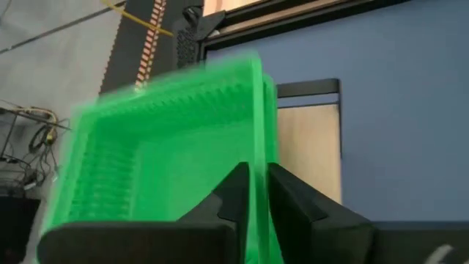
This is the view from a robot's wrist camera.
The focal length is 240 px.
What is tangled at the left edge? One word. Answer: Cables
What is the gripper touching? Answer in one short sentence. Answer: The gripper is at the edge of a green plastic basket.
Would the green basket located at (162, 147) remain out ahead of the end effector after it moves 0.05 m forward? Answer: Yes
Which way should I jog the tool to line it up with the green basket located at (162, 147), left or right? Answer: left
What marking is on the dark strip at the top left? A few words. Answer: Repeating orange chain-like pattern
